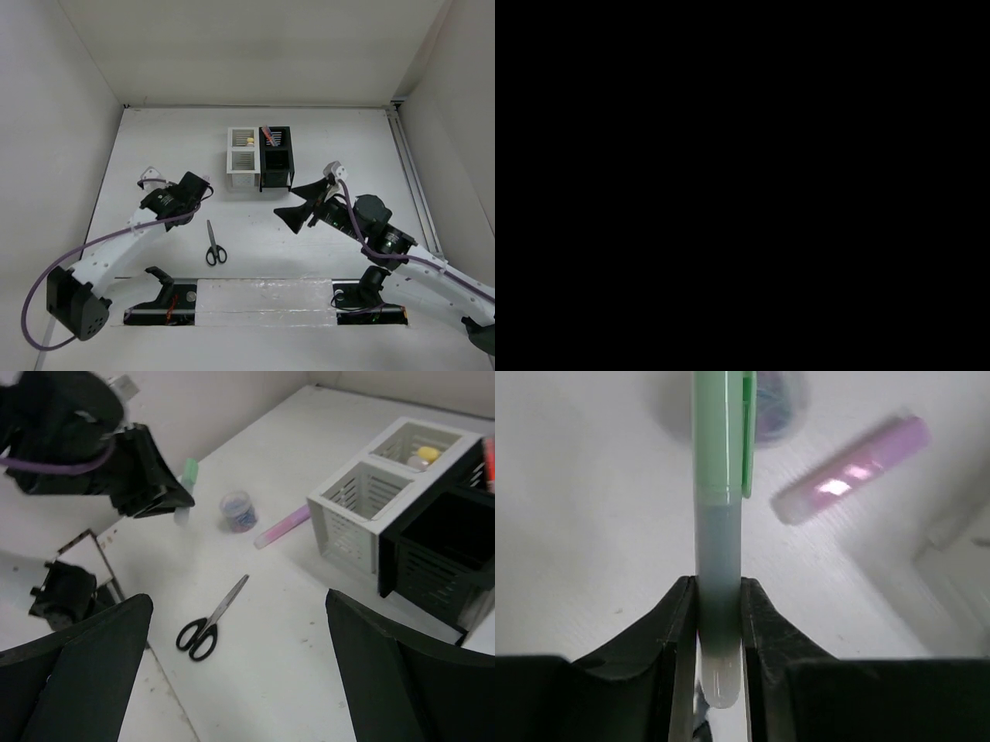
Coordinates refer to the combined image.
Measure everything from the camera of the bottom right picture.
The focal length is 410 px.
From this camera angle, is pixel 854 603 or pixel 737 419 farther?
pixel 854 603

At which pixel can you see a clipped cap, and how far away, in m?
(720,494), 0.116 m

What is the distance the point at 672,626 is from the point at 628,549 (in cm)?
17.6

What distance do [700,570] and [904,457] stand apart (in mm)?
214

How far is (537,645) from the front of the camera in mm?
257

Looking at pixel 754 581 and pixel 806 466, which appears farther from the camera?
pixel 806 466

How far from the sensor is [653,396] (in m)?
0.25

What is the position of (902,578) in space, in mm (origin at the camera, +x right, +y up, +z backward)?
(124, -16, -316)

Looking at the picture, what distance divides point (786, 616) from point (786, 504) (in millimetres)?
82

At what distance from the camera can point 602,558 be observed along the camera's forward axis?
258mm

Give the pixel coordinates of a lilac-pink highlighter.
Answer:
[851,469]

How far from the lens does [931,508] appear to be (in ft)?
1.03

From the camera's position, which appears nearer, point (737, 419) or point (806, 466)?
point (737, 419)

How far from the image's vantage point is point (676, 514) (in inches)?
10.44

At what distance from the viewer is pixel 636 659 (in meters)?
0.07

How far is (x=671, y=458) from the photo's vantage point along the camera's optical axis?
0.847 ft

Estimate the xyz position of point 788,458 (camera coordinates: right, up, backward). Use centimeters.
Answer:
(3.1, 6.8, -27.8)

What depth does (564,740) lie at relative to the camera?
3.8cm

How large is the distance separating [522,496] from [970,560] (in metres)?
0.29
